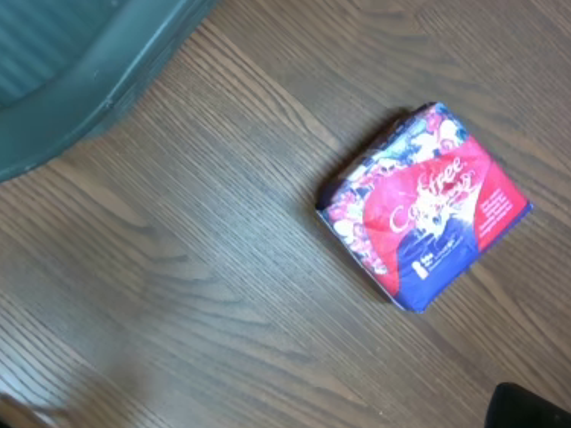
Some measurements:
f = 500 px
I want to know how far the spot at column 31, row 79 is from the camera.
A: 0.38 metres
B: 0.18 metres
A: 0.38 metres
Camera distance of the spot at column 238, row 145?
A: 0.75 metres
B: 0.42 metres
B: 0.42 metres
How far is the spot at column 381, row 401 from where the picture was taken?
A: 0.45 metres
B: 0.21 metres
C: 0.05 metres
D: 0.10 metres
A: 0.45 metres
